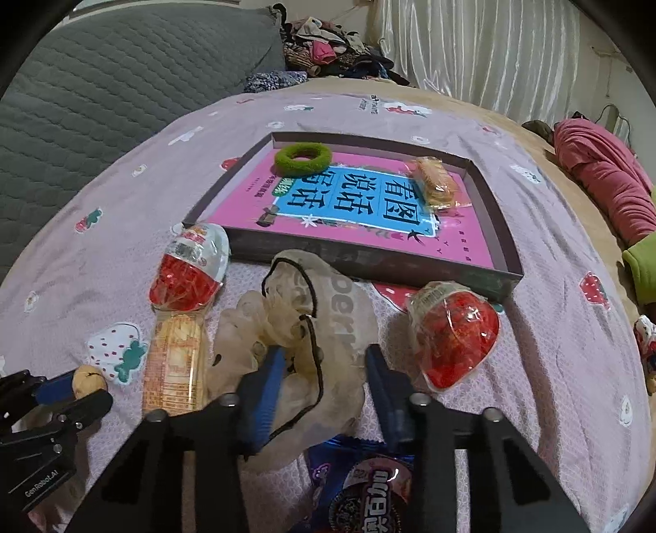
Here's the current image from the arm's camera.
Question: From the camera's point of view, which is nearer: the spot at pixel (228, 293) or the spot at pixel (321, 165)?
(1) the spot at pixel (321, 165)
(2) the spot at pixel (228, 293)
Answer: 2

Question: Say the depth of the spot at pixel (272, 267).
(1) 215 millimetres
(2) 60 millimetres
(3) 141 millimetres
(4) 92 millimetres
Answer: 3

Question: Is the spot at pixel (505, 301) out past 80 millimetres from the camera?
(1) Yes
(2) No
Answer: 1

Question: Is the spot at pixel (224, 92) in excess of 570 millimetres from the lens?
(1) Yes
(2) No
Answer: 1

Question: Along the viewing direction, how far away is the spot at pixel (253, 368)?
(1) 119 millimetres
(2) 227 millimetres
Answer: 1

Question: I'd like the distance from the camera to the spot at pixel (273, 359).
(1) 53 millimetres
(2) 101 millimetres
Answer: 2

